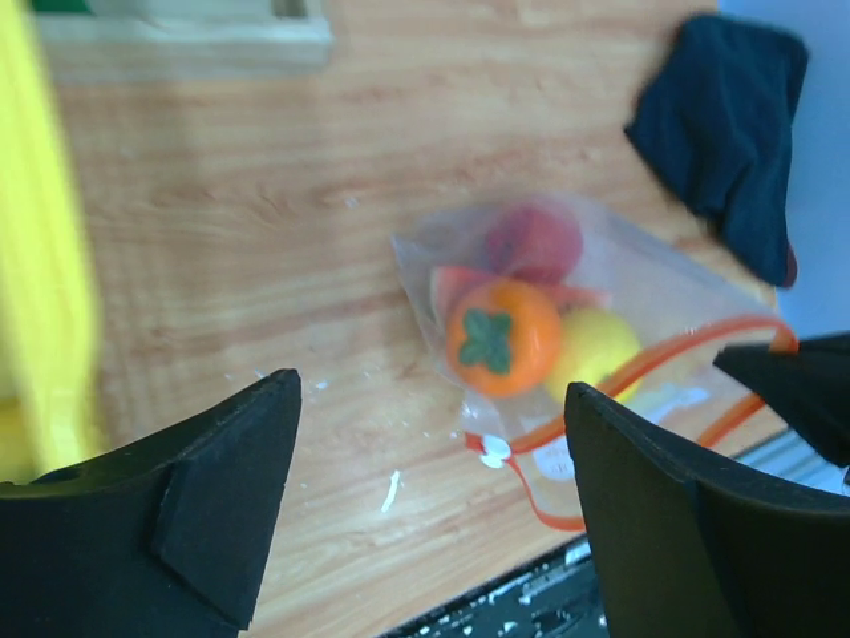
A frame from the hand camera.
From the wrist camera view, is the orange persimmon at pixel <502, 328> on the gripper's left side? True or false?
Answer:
False.
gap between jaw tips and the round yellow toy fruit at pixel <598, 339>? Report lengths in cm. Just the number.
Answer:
25.0
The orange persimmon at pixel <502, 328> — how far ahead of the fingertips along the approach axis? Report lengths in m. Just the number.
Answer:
0.143
